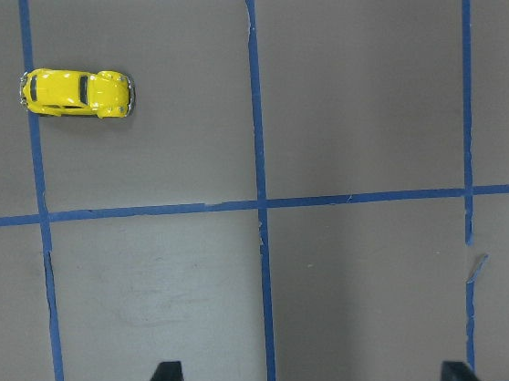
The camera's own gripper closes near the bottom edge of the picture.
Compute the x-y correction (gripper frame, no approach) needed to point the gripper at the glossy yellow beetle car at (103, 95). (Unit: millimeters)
Move the gripper 191 millimeters left and 154 millimeters up.
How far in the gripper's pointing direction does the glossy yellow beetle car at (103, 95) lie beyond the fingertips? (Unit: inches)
11.5 inches forward.
